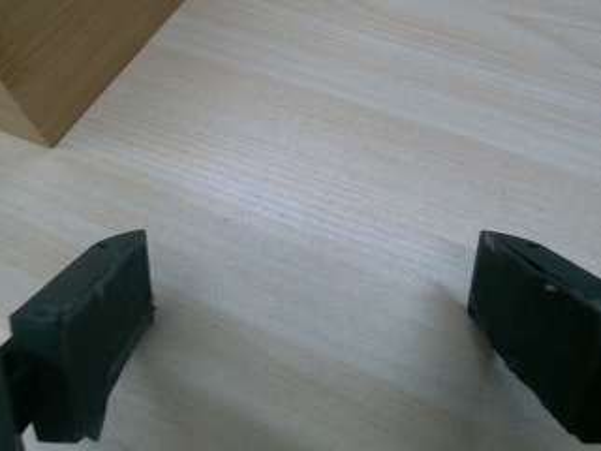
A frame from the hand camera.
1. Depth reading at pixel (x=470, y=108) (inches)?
5.6
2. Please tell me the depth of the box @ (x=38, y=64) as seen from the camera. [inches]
4.3
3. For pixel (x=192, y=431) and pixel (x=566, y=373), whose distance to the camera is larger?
pixel (x=192, y=431)
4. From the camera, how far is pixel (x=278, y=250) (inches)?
4.4
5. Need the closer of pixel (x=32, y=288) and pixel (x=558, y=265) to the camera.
pixel (x=558, y=265)
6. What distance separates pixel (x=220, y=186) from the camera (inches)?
4.8
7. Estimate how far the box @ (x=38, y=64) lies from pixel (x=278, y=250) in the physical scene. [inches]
3.4
